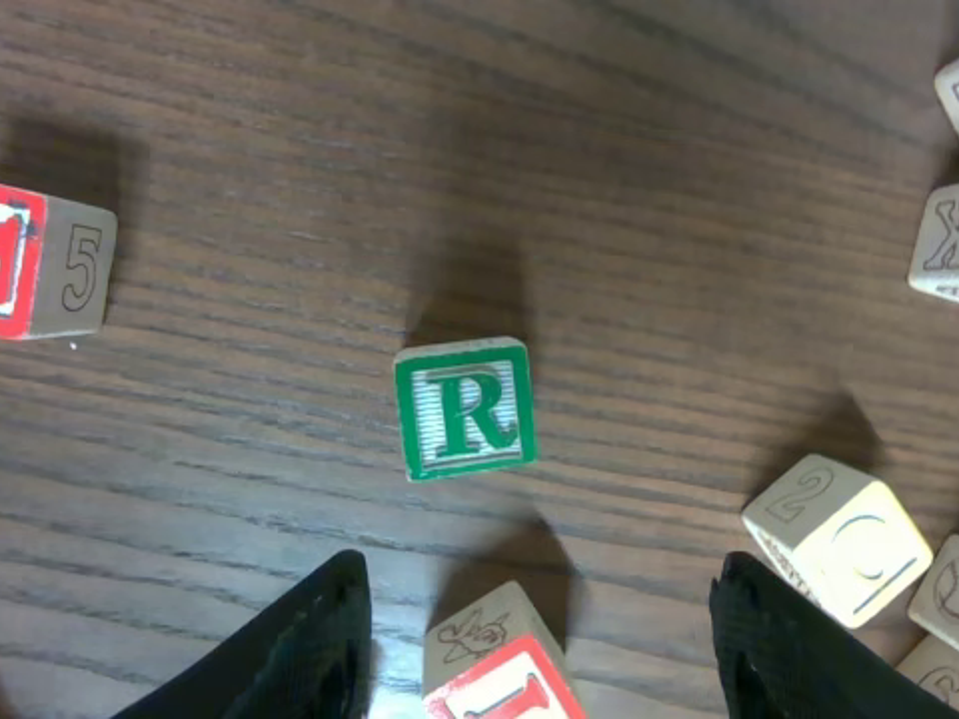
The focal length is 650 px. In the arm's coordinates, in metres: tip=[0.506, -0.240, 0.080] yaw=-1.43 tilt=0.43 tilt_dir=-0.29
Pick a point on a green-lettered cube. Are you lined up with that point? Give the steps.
Green-lettered cube: at (464, 386)
Going straight down, the gripper lands at: (476, 463)
Error right in the image ~ -0.007 m
Error up in the image ~ 0.025 m
Image right, in the arm's axes = (cos(yaw), sin(yaw)) = (cos(-1.43), sin(-1.43)) = (0.140, -0.990)
Image up, in the arm's axes = (-sin(yaw), cos(yaw)) = (0.990, 0.140)
Move = error right * image right + error up * image up = -0.007 * (0.140, -0.990) + 0.025 * (0.990, 0.140) = (0.024, 0.010) m
Target = tip + move = (0.506, -0.240) + (0.024, 0.010) = (0.530, -0.230) m
Length of the move = sqrt(0.024**2 + 0.010**2) = 0.026 m
Lined up (within 0.02 m)? 0.026 >= 0.02, so no
